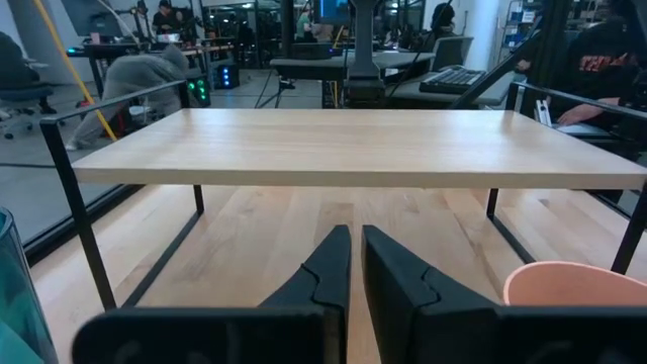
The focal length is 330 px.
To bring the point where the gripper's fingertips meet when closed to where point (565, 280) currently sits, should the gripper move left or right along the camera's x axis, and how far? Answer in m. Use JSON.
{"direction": "right", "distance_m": 0.106}

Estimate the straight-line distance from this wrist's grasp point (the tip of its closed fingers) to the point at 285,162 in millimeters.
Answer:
130

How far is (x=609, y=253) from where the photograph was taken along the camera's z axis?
37.0 cm

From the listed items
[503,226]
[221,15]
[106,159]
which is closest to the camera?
[106,159]

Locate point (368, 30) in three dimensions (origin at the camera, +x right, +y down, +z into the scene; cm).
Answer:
(9.2, -33.6, 71.0)

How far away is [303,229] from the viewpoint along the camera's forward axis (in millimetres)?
414

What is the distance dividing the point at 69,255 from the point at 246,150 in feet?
0.898

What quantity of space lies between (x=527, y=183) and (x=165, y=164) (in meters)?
0.248

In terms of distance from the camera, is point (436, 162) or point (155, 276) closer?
point (436, 162)

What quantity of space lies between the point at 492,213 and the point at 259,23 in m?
3.732

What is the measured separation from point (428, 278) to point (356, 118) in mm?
281

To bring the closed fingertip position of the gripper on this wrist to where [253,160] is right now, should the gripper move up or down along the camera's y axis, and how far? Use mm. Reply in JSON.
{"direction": "up", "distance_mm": 37}

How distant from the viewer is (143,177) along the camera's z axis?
0.228m

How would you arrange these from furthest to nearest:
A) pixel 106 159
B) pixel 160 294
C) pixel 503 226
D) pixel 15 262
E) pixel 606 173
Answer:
1. pixel 503 226
2. pixel 160 294
3. pixel 106 159
4. pixel 606 173
5. pixel 15 262

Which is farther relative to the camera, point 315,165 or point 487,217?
point 487,217

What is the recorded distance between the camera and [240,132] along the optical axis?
0.948 feet

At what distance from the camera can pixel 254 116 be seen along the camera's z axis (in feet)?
1.127

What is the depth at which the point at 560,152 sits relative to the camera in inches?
9.75

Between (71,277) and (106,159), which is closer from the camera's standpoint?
(106,159)

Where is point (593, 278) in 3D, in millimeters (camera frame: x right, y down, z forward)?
(126, 44, 152)

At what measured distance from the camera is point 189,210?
456 mm

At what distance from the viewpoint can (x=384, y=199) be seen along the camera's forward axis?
1.594 feet

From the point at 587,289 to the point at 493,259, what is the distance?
0.715ft

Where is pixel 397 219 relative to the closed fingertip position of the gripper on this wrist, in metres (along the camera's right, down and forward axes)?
(0.085, 0.027, 0.326)

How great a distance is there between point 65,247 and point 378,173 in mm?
380

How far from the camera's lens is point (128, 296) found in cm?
30.7

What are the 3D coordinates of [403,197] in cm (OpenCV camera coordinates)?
(11.7, 1.9, 49.2)
